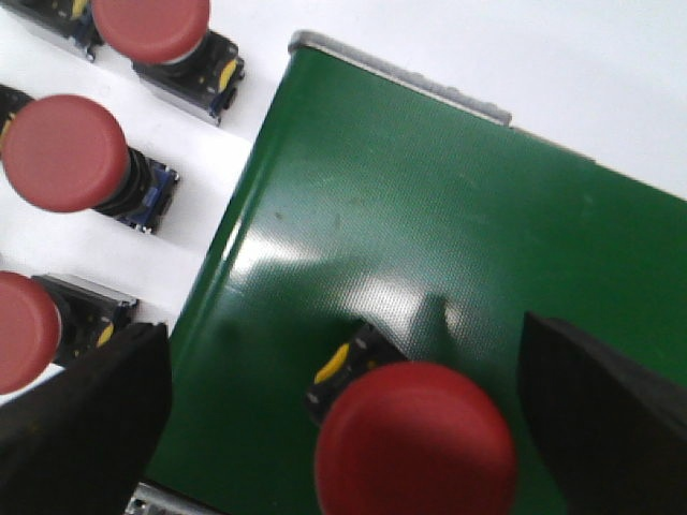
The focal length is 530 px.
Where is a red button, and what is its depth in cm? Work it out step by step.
Pixel: (413, 442)
Edges: (319, 438), (511, 438)
Size in the image = 511 − 319 = 192 px
True size ≈ 3.7 cm
Depth = focal length × true size / size in the image = 530 × 3.7 / 192 = 10.2 cm
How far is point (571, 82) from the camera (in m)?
0.257
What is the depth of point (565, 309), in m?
0.175
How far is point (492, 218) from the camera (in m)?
0.177
